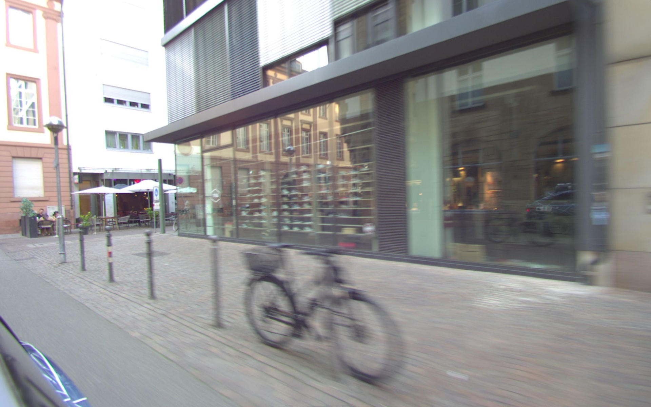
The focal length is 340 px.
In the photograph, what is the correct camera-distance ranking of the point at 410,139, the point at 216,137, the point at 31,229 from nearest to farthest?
the point at 410,139
the point at 216,137
the point at 31,229

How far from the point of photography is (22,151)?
18629 millimetres

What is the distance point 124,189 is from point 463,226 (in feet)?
69.2

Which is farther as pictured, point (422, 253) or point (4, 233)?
point (4, 233)

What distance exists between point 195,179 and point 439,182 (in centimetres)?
2296

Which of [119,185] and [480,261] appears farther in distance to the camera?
[119,185]

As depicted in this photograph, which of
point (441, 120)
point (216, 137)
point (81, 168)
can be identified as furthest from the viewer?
point (81, 168)

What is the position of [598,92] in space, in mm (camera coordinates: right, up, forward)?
(3824, 1461, 4647)

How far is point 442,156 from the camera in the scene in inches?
250

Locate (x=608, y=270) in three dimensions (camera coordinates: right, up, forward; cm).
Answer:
(409, -94, 481)

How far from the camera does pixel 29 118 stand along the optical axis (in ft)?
62.6

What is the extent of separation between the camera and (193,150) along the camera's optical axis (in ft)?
85.9

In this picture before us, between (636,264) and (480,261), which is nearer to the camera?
(636,264)

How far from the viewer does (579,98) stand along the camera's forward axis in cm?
487

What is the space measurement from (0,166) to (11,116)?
8.96ft

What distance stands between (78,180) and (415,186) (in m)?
20.4

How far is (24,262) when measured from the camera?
9.78 meters

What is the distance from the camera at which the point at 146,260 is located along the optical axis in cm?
859

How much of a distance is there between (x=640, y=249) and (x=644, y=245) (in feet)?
0.25

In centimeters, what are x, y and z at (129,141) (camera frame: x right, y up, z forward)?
(-1289, 395, 2277)

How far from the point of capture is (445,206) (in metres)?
6.38

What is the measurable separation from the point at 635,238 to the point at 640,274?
0.47 metres

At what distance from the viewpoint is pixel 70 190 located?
792 inches
